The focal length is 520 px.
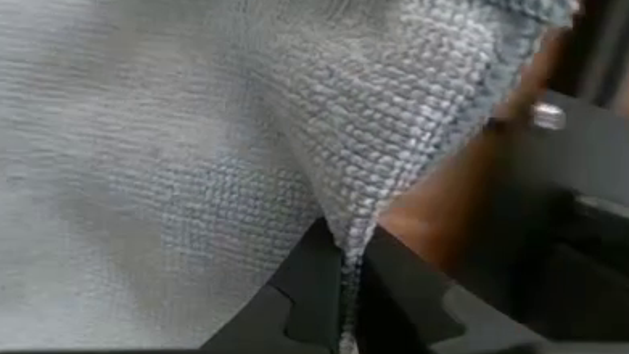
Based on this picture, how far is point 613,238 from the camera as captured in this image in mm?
175

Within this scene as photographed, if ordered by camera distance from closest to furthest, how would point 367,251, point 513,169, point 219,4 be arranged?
point 367,251 < point 219,4 < point 513,169

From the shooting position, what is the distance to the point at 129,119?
15.6cm

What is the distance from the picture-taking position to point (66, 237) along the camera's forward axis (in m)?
0.17

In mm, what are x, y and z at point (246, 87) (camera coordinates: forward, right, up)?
(152, -20, 26)

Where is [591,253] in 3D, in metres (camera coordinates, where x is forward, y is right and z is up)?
(0.170, 0.088, -0.024)

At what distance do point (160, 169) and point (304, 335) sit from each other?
0.358 feet

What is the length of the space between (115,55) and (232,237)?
66 mm

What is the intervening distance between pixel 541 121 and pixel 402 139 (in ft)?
0.36

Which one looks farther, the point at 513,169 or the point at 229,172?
the point at 513,169

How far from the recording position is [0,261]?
162 mm

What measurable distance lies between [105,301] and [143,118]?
0.203 ft

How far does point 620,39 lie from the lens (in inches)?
7.70

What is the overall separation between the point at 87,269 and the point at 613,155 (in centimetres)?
19.2

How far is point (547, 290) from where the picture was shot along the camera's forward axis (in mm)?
173

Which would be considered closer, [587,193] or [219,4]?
[219,4]

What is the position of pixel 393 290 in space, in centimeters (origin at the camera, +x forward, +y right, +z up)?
(7.5, 1.1, -1.6)

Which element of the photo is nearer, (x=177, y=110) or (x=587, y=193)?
(x=177, y=110)

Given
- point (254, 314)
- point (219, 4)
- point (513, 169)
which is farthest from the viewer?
point (513, 169)

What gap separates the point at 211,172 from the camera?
15.9 cm

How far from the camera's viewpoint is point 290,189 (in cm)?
15.4

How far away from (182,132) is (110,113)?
0.02 m

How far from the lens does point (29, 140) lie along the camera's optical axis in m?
0.15
